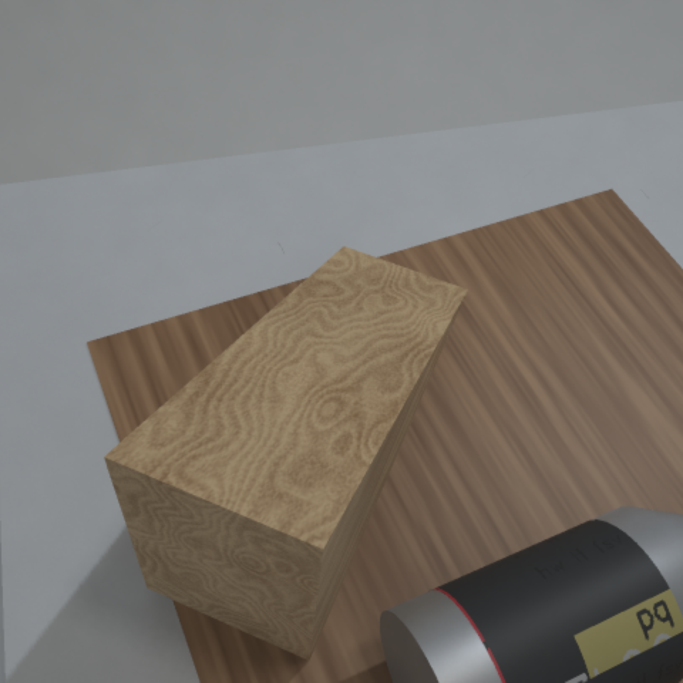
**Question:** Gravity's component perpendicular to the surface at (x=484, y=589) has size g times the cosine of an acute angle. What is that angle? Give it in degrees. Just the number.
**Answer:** 37

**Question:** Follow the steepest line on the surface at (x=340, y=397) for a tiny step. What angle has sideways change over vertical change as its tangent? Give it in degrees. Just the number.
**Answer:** 62

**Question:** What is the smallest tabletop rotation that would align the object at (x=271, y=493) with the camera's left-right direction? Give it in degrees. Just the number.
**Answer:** 68

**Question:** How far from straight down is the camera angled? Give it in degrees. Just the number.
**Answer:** 37

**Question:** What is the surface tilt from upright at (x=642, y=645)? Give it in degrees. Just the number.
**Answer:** 55

